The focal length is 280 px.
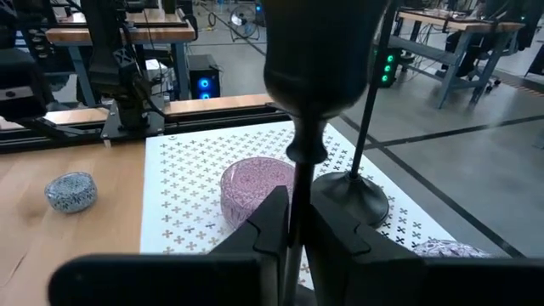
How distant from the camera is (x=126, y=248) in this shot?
1.200 feet

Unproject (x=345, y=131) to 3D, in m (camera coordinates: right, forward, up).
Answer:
(0.650, 2.398, 0.170)

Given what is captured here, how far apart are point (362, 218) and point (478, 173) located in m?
2.279

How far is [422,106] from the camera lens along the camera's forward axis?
2.934 m

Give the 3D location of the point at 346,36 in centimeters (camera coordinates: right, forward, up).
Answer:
(1.8, 6.5, 2.7)

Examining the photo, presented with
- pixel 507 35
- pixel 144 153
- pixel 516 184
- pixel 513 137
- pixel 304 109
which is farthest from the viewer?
pixel 507 35

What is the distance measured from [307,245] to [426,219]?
0.579 feet

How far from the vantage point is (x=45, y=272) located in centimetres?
33.3

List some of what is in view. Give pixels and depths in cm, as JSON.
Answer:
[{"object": "small blue-grey tin", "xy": [73, 191], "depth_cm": 39.9}]

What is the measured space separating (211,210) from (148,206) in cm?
5.2

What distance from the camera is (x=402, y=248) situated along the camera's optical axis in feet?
0.201

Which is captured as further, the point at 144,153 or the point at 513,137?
the point at 513,137

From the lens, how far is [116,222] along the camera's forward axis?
1.321 feet

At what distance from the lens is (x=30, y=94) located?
0.256 m

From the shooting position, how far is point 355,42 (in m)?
0.066

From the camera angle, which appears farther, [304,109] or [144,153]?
[144,153]

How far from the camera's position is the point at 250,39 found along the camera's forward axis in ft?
16.476

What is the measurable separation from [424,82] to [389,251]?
4.159m
